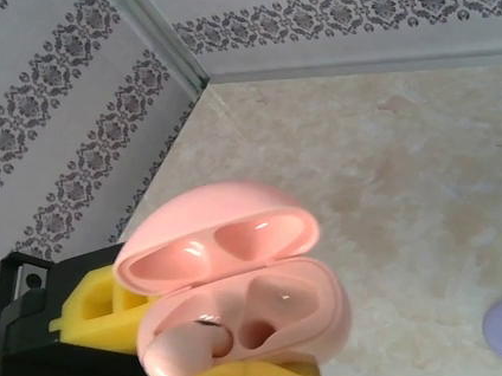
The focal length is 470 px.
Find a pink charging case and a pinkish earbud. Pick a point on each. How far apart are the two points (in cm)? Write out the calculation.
Pink charging case: pixel (218, 251), depth ≈ 10.5 cm
Pinkish earbud: pixel (185, 349), depth ≈ 10.2 cm
Gap across the image ≈ 2.3 cm
Depth gap = 10.5 - 10.2 = 0.3 cm
Distance = sqrt(gap across the image^2 + depth gap^2) = sqrt(2.3^2 + 0.3^2) = 2.3 cm
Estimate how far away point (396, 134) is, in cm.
55.2
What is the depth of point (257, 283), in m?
0.105
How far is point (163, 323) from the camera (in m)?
0.109
